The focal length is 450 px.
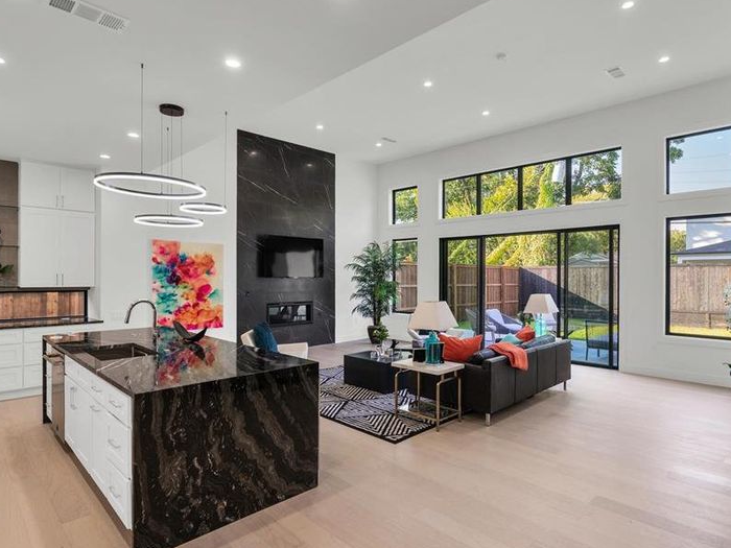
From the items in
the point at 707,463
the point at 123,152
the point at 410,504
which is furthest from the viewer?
the point at 123,152

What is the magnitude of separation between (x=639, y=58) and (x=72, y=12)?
570 centimetres

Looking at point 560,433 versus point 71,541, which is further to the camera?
point 560,433

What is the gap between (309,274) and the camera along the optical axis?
9.15 meters

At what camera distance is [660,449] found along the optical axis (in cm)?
378

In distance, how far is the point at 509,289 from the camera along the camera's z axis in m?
8.34

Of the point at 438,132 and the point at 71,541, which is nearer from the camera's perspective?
the point at 71,541

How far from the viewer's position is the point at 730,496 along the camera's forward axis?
9.67ft

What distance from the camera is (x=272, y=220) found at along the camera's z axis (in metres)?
8.65

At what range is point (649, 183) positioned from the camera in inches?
257

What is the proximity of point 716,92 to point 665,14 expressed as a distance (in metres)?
2.40

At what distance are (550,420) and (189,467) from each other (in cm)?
357

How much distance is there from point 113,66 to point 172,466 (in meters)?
2.85

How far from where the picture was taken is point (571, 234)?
7404mm

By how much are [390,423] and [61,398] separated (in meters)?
2.90

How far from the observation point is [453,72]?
5621 millimetres

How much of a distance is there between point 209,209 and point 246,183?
3.38m

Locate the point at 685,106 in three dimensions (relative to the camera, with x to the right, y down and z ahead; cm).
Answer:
(448, -233, 623)

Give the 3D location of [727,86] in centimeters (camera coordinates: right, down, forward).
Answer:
(479, -248, 589)

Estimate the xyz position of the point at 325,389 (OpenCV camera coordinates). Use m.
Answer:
(-0.50, 1.47, 5.69)

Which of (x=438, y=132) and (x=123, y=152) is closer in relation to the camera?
(x=123, y=152)

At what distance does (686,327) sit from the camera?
247 inches

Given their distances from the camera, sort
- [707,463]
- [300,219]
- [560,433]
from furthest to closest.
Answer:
[300,219]
[560,433]
[707,463]
